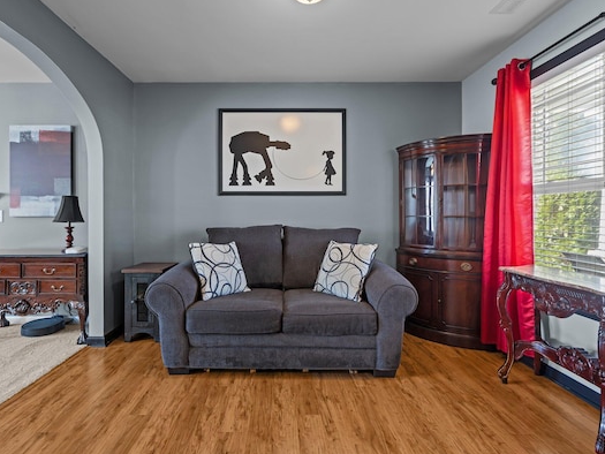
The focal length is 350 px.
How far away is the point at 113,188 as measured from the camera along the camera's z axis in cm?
318

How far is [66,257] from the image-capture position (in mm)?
2904

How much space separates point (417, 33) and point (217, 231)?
2.38 metres

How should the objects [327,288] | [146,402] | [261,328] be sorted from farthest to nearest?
[327,288] > [261,328] > [146,402]

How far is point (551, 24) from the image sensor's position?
102 inches

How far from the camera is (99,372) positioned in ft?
8.12

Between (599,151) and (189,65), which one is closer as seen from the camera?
(599,151)

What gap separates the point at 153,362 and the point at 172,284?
712mm

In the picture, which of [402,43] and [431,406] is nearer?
[431,406]

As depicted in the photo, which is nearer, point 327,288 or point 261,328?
point 261,328

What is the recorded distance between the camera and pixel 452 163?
10.5 ft

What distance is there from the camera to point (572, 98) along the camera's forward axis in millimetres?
2494

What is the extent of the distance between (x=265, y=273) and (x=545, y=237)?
7.28 feet

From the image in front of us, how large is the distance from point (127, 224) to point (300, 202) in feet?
5.85

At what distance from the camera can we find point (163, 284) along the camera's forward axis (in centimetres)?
246

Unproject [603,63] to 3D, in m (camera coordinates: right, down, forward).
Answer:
(1.80, -0.98, 2.24)

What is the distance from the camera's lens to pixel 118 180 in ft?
10.7

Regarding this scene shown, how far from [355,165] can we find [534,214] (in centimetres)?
164

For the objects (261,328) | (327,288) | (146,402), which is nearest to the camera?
(146,402)

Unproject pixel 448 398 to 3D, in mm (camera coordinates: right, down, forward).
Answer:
(906, 1067, 2274)

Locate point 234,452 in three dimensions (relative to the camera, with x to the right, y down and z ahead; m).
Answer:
(-0.33, 1.09, 1.69)

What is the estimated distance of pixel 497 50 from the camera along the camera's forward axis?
3.13 metres

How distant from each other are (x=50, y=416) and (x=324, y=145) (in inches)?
123
